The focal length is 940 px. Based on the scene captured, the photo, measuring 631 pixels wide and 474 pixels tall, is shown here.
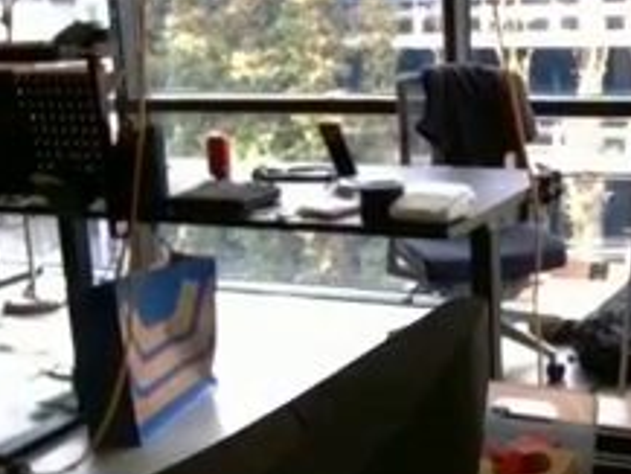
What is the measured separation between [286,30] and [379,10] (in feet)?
1.318

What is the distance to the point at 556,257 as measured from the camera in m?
3.439

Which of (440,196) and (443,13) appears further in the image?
(443,13)

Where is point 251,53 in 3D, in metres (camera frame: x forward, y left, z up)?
(3.887, 0.240, 0.733)

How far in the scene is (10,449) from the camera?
10.516 ft

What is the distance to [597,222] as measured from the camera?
11.059 feet

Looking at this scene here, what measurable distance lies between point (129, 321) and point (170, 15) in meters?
1.428

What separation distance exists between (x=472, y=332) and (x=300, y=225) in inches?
89.25

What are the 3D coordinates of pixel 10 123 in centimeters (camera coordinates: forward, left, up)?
(269.8, 76.8, 30.2)

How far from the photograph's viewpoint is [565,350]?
3.082 metres

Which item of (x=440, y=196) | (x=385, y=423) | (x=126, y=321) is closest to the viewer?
(x=385, y=423)

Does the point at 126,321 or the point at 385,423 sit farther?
the point at 126,321

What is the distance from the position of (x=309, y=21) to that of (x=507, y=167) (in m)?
1.092

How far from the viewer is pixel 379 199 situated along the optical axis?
2.391 m

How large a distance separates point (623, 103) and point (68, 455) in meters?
2.132

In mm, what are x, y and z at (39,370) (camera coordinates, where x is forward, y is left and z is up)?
(3854, 973, -482)

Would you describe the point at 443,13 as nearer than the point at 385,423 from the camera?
No

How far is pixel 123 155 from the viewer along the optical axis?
256.0cm

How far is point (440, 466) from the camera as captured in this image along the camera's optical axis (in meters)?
0.080

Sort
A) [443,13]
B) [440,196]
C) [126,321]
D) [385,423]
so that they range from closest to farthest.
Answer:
[385,423] < [440,196] < [126,321] < [443,13]

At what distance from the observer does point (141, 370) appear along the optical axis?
323.4 centimetres

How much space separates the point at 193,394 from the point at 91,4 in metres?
1.466

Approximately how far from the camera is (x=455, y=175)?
107.54 inches
